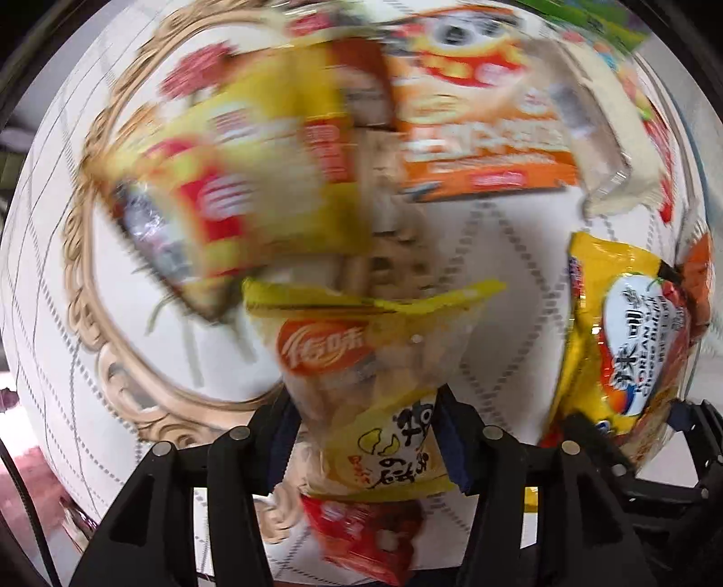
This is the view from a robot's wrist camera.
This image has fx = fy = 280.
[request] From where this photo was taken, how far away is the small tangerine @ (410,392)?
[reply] The camera can't see the small tangerine from here.
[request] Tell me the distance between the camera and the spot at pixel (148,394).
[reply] 4.8 in
